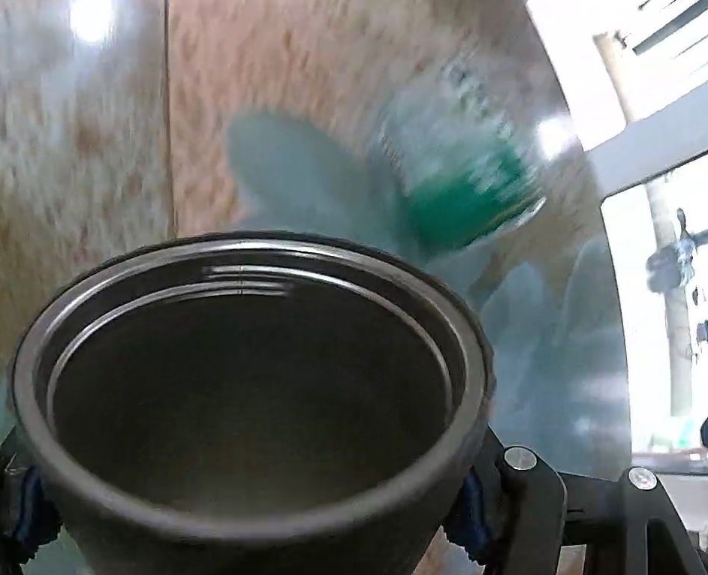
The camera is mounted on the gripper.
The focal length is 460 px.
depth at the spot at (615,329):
340 millimeters
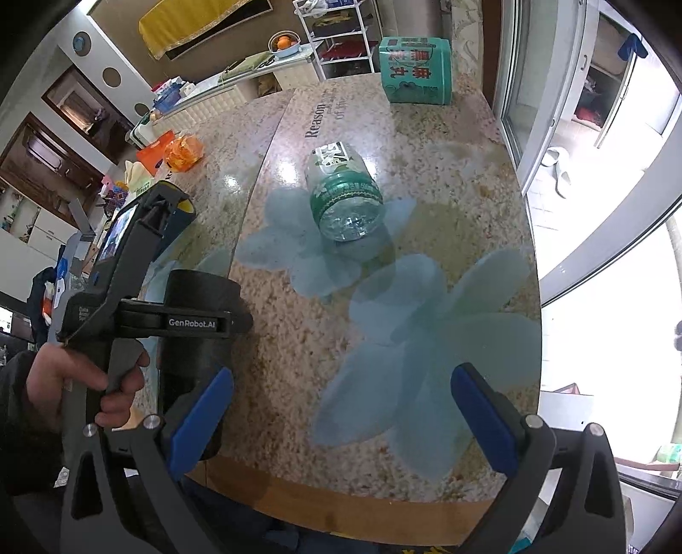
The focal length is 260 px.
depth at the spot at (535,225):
921 millimeters
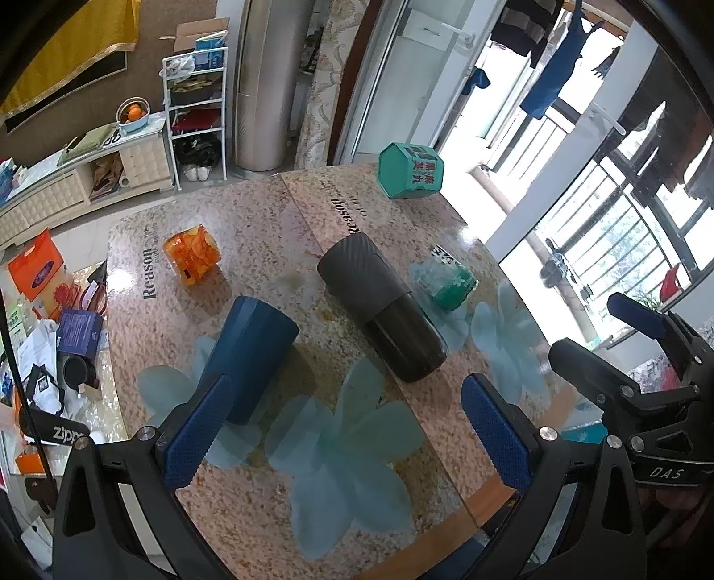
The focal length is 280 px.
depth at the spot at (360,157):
1654 millimeters
